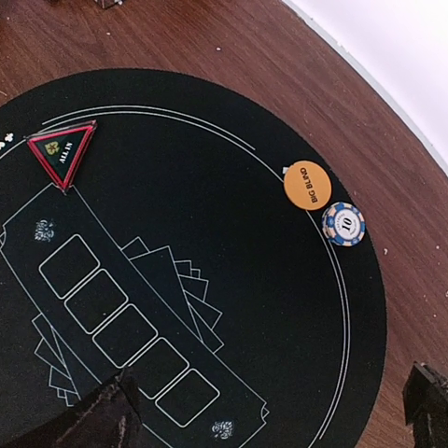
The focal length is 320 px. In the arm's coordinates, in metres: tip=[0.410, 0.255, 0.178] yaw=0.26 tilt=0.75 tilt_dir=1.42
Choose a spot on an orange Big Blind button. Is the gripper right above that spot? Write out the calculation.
Orange Big Blind button: pixel (307, 186)
Going straight down, the gripper lands at: (206, 339)
Error right in the picture ≈ 0.090 m
Error up in the picture ≈ 0.136 m
Picture right, in the arm's axes = (cos(yaw), sin(yaw)) = (cos(0.26), sin(0.26)) = (0.966, 0.257)
Picture up, in the arm's axes = (-sin(yaw), cos(yaw)) = (-0.257, 0.966)
Move = error right * picture right + error up * picture up = 0.090 * (0.966, 0.257) + 0.136 * (-0.257, 0.966) = (0.052, 0.155) m
Target = tip + move = (0.410, 0.255) + (0.052, 0.155) = (0.462, 0.410) m
Length of the move = sqrt(0.052^2 + 0.155^2) = 0.163 m
Lined up (within 0.02 m)? 0.163 >= 0.02, so no
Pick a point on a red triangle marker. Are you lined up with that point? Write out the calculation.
Red triangle marker: pixel (63, 154)
Going straight down, the gripper lands at: (206, 339)
Error right in the picture ≈ -0.132 m
Error up in the picture ≈ 0.144 m
Picture right, in the arm's axes = (cos(yaw), sin(yaw)) = (cos(0.26), sin(0.26)) = (0.966, 0.257)
Picture up, in the arm's axes = (-sin(yaw), cos(yaw)) = (-0.257, 0.966)
Move = error right * picture right + error up * picture up = -0.132 * (0.966, 0.257) + 0.144 * (-0.257, 0.966) = (-0.165, 0.105) m
Target = tip + move = (0.410, 0.255) + (-0.165, 0.105) = (0.245, 0.360) m
Length of the move = sqrt((-0.165)^2 + 0.105^2) = 0.196 m
Lined up (within 0.02 m)? 0.196 >= 0.02, so no
